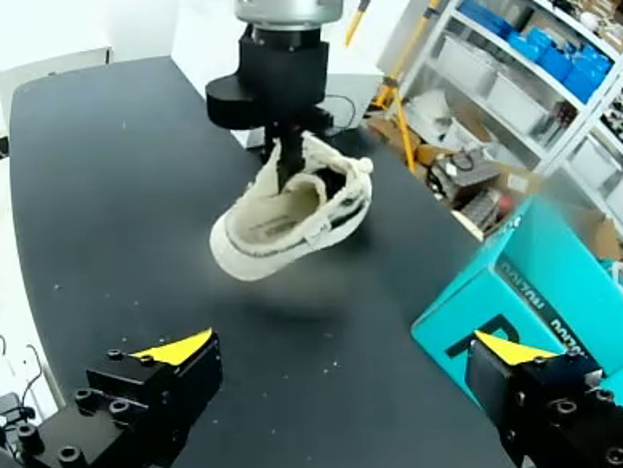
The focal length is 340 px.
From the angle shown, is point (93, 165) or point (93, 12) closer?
point (93, 165)

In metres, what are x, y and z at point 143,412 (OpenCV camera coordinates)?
(-0.040, 0.041, 0.063)

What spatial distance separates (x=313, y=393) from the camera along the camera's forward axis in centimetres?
32.5

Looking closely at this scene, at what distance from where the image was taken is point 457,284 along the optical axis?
403mm

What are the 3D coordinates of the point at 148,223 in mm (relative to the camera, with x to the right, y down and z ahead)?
(-206, -11, 389)

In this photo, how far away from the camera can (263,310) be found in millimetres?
373

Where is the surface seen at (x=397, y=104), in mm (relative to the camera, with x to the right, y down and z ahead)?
(587, -896, 2160)

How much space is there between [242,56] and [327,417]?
0.360 meters

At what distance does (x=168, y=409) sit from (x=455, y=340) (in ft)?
1.189

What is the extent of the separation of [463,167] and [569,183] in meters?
0.785

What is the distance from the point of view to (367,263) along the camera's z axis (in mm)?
471

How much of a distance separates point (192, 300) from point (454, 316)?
29.3 centimetres

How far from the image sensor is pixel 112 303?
1.019 feet

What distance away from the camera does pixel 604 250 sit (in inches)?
48.37

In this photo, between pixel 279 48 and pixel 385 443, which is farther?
pixel 385 443

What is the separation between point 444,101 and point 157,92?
7.724ft

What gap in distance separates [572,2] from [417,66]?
1.339 m

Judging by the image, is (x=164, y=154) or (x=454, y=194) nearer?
(x=164, y=154)

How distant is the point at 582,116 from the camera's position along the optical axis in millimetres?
1465

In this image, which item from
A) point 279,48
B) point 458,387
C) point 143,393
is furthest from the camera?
point 458,387

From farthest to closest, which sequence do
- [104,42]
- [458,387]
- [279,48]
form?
[104,42] → [458,387] → [279,48]

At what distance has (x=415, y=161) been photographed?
7.311 feet

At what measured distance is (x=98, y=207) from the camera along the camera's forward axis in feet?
1.229
